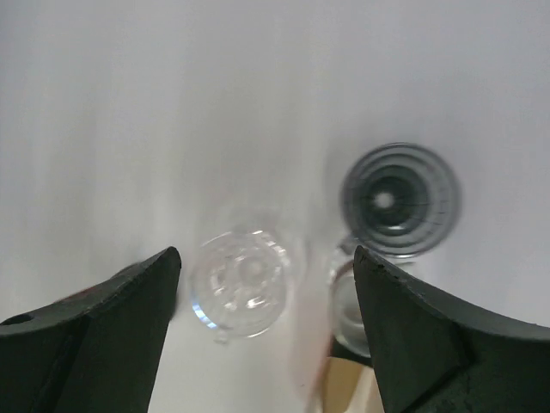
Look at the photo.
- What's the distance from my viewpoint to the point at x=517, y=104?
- 36.3cm
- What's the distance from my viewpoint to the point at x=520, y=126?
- 36.3cm
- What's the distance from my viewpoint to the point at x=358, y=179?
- 38.8cm
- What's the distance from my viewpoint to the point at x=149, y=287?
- 11.2cm
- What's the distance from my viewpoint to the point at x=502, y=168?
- 36.6cm
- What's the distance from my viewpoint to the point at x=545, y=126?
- 35.9cm
